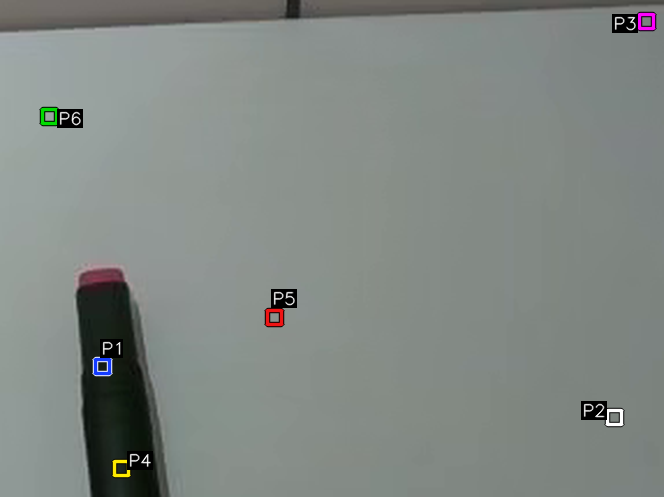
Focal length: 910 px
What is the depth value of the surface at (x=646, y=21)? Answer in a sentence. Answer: The estimated depth of the surface at (x=646, y=21) from the camera is 292 mm.
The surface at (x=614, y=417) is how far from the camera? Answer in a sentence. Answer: From the viewpoint of this photo, the surface at (x=614, y=417) is 223 mm away.
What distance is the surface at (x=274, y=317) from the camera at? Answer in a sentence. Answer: Along the camera's viewing axis, the surface at (x=274, y=317) is 226 mm out.
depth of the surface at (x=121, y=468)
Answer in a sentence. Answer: The depth of the surface at (x=121, y=468) is 183 mm.
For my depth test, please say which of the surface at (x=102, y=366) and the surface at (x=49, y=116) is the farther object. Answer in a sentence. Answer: Between the surface at (x=102, y=366) and the surface at (x=49, y=116), the greater distance from the camera belongs to the surface at (x=49, y=116).
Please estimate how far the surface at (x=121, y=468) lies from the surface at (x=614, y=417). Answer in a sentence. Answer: Going straight from the surface at (x=121, y=468) to the surface at (x=614, y=417) covers 115 mm.
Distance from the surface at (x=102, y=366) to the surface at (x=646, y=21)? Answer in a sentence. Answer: The real-world distance between the surface at (x=646, y=21) and the surface at (x=102, y=366) is approximately 196 mm.
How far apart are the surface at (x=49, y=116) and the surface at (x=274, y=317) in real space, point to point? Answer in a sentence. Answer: The segment joining the surface at (x=49, y=116) and the surface at (x=274, y=317) has a length of 91 mm.
